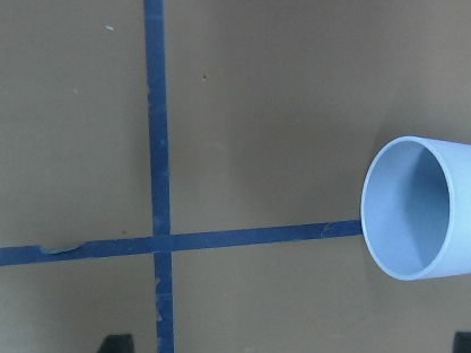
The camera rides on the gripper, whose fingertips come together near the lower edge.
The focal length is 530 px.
**Which way to the cup from the tool tip, left or right?**
Right.

**Along the line the hand is pointing, how far ahead of the fingertips does the cup lie?**
~103 mm.

